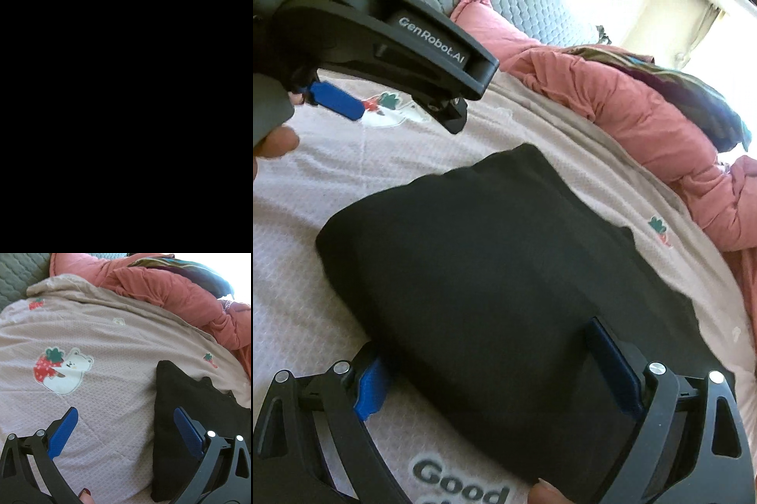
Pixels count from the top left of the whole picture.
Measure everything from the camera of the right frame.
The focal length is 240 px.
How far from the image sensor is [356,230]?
3.71 inches

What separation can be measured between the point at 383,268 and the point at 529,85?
0.475 m

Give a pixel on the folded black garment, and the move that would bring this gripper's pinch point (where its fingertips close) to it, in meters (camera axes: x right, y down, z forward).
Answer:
(502, 264), offset (0.000, -0.032, -0.009)

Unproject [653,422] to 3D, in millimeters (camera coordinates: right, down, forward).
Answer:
(41, 46, 43)

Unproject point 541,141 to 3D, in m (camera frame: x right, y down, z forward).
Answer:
(0.055, -0.162, 0.322)

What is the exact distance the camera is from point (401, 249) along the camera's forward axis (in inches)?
3.85

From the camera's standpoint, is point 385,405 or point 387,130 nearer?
point 385,405

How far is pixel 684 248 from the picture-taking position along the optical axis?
0.336 m

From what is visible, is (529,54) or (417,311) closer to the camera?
(417,311)

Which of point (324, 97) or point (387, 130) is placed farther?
point (387, 130)

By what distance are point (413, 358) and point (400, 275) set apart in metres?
0.034

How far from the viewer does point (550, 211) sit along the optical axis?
176mm

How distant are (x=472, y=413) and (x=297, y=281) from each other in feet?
0.335

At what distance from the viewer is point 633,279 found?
18.1 centimetres

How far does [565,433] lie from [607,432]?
0.091 ft

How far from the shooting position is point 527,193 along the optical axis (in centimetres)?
17.9

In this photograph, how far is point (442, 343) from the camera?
0.276ft

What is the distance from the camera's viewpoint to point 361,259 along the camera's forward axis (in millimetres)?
89
